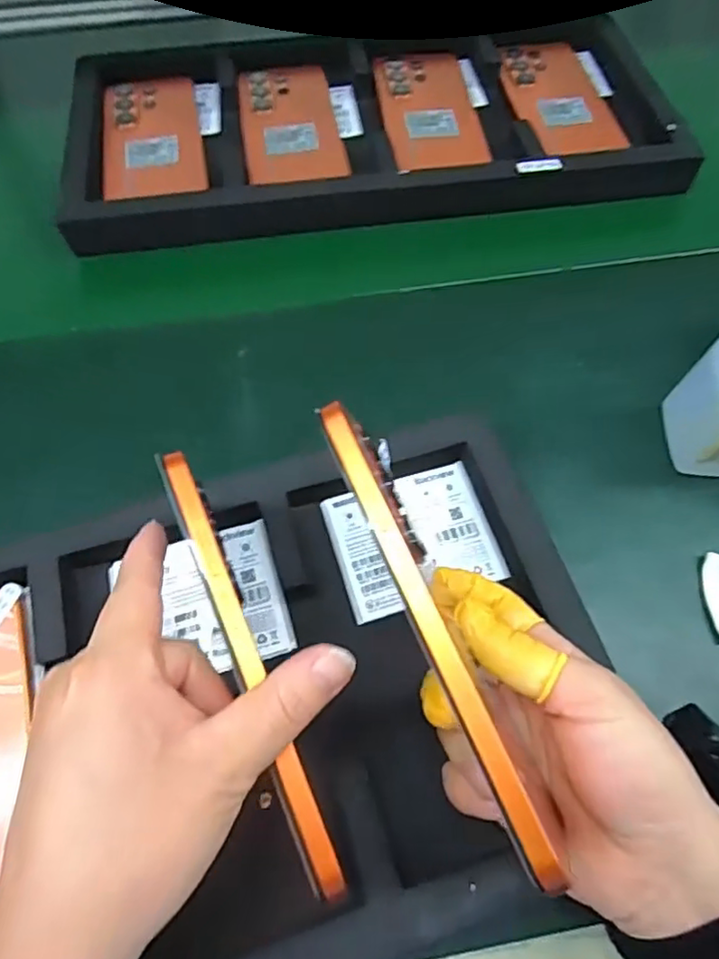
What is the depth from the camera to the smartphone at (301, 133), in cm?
50.6
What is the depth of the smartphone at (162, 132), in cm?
49.6
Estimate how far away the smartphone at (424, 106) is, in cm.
50.9
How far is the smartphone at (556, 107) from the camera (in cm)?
52.6
